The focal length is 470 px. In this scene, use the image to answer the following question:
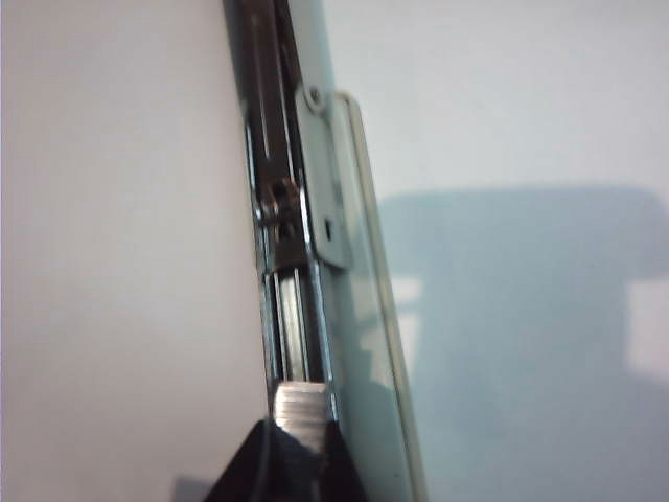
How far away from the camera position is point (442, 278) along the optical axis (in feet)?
0.43

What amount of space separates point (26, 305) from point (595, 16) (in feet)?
0.71

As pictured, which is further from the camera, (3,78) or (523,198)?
(3,78)

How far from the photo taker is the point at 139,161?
177 mm

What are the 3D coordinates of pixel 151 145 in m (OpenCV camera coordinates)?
(-0.070, -0.038, 0.176)

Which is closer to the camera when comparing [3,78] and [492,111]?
[492,111]

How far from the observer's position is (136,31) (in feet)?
0.62

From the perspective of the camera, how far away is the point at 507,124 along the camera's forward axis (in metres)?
0.13

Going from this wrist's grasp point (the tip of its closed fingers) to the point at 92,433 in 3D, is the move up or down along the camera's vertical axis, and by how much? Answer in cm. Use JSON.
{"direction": "down", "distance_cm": 2.5}

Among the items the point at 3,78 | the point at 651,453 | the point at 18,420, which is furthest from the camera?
the point at 3,78

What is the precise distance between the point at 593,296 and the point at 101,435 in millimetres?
158

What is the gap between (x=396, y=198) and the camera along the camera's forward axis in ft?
0.46

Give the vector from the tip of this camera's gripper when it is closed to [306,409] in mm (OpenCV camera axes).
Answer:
(2, -4, 2)

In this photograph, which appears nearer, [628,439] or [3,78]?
[628,439]

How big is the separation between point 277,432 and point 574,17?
131 millimetres

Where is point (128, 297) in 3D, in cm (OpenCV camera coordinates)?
(-7.5, 1.7, 16.7)

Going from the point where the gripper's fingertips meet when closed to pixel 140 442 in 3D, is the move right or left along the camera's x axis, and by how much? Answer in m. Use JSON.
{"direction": "left", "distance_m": 0.056}

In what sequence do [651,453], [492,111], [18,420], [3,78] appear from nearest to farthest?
[651,453] → [492,111] → [18,420] → [3,78]

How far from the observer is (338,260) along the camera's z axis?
0.418 ft

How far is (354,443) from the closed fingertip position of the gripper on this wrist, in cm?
3.7

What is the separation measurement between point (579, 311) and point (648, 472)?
3.8 centimetres

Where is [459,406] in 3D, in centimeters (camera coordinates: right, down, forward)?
(3.1, 4.1, 12.4)

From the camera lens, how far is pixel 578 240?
0.12 meters

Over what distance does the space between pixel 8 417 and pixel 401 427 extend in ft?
0.49

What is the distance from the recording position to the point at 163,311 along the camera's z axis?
0.16 meters

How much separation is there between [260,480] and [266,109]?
0.293 ft

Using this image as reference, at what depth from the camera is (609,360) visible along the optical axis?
4.48 inches
